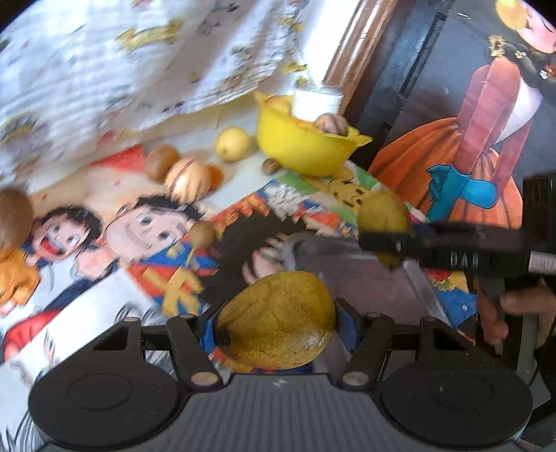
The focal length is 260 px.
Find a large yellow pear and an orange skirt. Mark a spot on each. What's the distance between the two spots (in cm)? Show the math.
Large yellow pear: at (280, 322), depth ≈ 11.0 cm
Orange skirt: at (400, 165), depth ≈ 69.8 cm
Offset in the image plane ≈ 44.9 cm
Depth offset = 69.8 − 11.0 = 58.8 cm
Total distance = √(offset in the image plane² + depth offset²) = √(44.9² + 58.8²) = 74.0 cm
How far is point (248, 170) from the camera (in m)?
0.385
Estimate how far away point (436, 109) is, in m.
0.566
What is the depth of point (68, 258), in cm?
16.7
